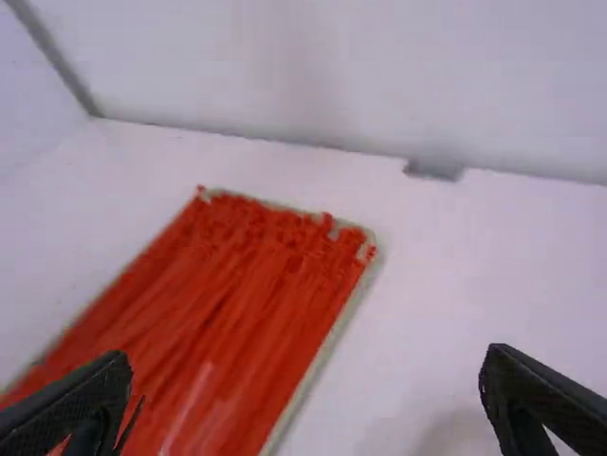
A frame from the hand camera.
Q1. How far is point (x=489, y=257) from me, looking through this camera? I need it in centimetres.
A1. 34.0

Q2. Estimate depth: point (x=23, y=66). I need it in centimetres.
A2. 68.4

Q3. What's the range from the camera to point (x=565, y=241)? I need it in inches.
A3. 13.1

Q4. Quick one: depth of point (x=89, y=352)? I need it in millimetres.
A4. 355

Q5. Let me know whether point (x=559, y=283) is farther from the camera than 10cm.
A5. Yes

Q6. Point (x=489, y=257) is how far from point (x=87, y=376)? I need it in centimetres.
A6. 33.9

